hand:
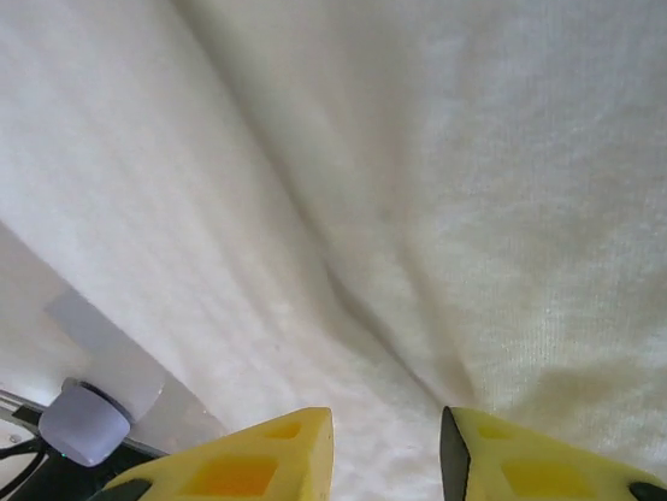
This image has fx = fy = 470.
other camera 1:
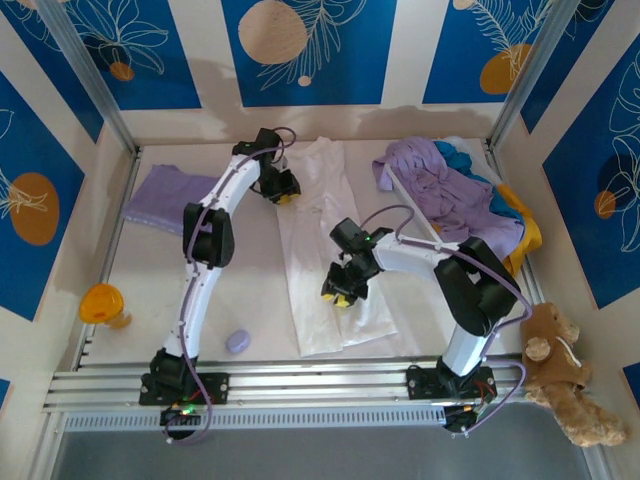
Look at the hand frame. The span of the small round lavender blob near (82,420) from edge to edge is 1.6 in.
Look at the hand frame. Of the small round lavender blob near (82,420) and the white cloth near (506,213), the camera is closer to the white cloth.
